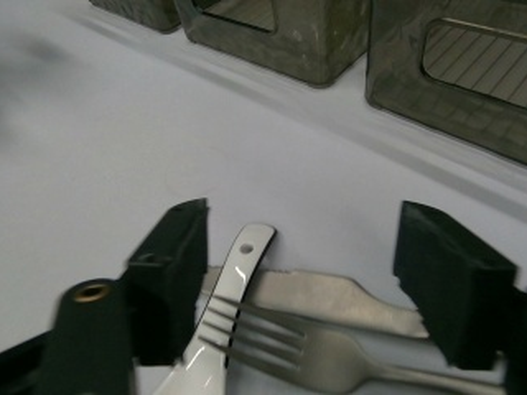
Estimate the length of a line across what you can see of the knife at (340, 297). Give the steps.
Actual size ≈ 2.0 cm
Opposite edges: (335, 323), (345, 277)
Apparent size = √((345 − 335)² + (323 − 277)²) = 47 px
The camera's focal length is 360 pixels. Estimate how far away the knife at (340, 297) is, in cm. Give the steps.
Distance from the camera = focal length × actual size / apparent size = 360 × 2.0 / 47 = 15.3 cm
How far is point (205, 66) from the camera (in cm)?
27.8
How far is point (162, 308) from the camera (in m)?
0.07
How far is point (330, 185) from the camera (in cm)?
18.8
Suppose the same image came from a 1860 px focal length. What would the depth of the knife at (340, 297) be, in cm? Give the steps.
Distance from the camera = focal length × actual size / apparent size = 1860 × 2.0 / 47 = 79.1 cm
